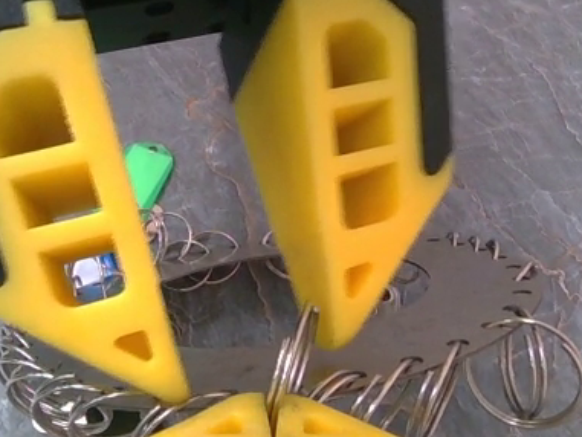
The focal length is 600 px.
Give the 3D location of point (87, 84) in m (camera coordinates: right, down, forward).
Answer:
(-0.028, -0.019, 0.082)

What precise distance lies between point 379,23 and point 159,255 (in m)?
0.155

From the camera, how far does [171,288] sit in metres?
0.222

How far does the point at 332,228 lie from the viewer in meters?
0.100

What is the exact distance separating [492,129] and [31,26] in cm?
26.6

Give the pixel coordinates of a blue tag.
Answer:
(97, 277)

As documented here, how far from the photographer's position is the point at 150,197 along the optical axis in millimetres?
243

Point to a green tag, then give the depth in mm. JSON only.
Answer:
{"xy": [147, 168], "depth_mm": 250}

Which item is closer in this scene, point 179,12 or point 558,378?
point 179,12

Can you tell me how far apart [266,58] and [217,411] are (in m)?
0.062

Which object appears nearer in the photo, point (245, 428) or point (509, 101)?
point (245, 428)

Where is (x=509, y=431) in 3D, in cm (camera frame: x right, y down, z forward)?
(7.6, 7.4, 20.9)

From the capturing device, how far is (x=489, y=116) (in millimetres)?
311

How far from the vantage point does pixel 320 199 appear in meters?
0.098

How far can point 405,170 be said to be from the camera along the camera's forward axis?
0.334 feet

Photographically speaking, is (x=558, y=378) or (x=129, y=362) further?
(x=558, y=378)

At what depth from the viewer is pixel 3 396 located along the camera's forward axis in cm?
18.8

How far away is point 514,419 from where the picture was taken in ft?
0.678
